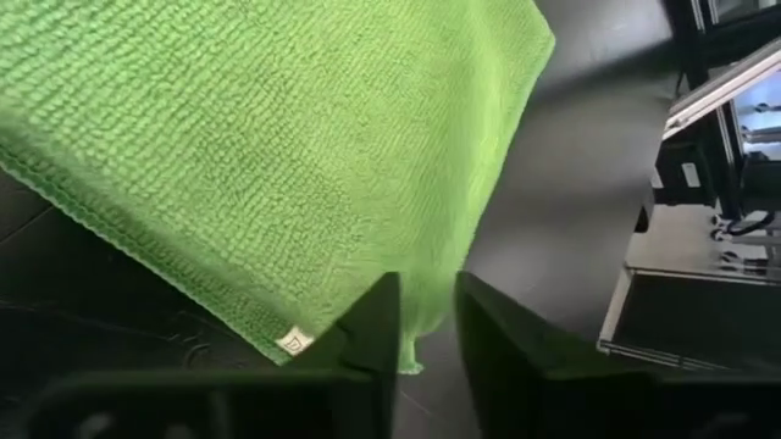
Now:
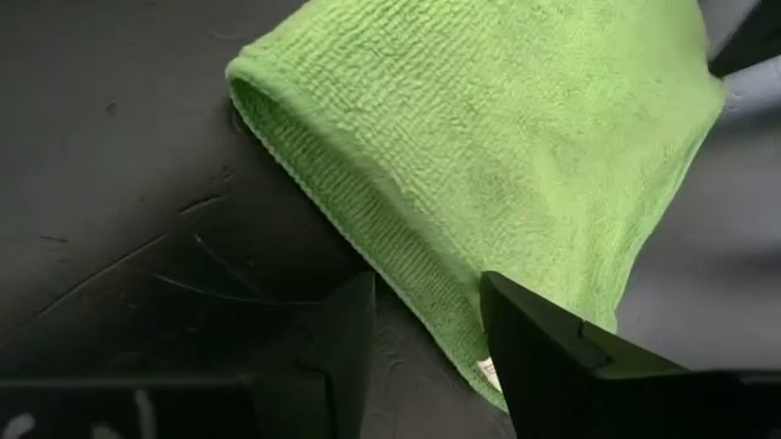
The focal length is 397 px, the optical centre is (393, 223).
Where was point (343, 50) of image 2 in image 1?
out of view
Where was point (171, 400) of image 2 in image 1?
on the gripper
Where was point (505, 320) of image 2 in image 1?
on the gripper
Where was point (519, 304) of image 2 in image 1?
on the gripper
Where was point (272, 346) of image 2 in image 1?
on the gripper
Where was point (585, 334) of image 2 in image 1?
on the gripper
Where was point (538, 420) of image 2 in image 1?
on the gripper
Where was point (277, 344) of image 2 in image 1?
on the gripper
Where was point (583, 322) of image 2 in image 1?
on the gripper
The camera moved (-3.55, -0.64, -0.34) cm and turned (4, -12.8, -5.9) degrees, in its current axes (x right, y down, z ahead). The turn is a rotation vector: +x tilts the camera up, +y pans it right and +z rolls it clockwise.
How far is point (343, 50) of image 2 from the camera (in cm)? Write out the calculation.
Match in image 1: out of view, so can't triangulate
Depth by eye ≈ 9.5 cm
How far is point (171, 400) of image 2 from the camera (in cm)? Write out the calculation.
Match in image 1: it moves with the camera, so can't triangulate
Depth by eye ≈ 3.5 cm
